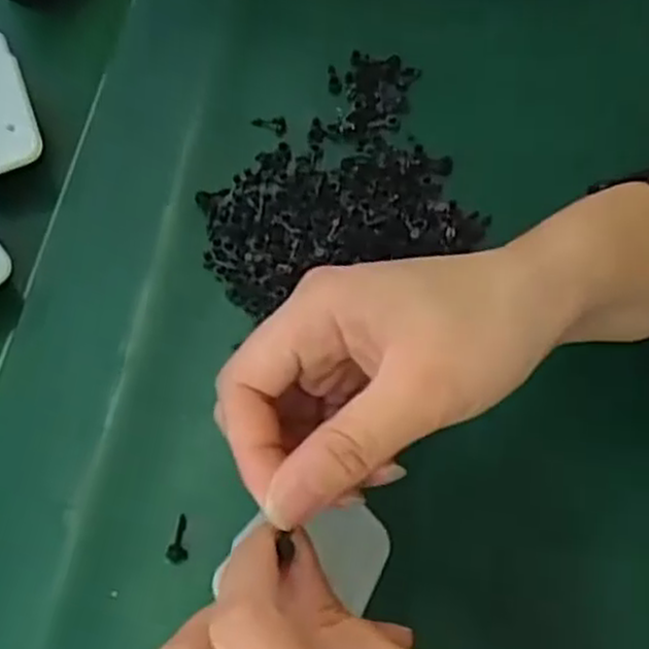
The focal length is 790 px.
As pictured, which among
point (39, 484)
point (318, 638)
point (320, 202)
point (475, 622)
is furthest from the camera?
point (320, 202)

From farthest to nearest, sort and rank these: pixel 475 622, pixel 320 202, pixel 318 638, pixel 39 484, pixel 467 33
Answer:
1. pixel 467 33
2. pixel 320 202
3. pixel 39 484
4. pixel 475 622
5. pixel 318 638

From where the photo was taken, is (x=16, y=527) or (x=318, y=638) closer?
(x=318, y=638)

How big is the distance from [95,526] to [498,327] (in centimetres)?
18.3

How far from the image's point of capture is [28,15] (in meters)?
0.429

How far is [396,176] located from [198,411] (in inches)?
5.66

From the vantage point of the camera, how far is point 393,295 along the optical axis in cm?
23.8

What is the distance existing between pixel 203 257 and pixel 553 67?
24.6cm

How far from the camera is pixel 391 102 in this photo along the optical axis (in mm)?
398

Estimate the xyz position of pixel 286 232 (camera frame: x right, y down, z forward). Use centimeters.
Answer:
(-1.7, -4.3, 36.4)

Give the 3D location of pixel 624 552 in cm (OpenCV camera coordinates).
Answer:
(11.4, 8.6, 30.3)

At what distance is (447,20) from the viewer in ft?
1.440

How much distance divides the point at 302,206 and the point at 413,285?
0.144 metres

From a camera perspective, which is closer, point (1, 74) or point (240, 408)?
point (240, 408)

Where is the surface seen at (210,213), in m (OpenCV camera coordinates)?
(-0.053, -0.052, 0.368)

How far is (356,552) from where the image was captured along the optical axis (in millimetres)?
274

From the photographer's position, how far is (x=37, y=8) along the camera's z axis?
428 mm

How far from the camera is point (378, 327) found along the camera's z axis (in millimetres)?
234

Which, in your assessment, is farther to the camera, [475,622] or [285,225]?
[285,225]

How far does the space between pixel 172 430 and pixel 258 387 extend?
10.7 centimetres

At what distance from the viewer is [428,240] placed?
14.07 inches

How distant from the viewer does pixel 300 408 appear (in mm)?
266
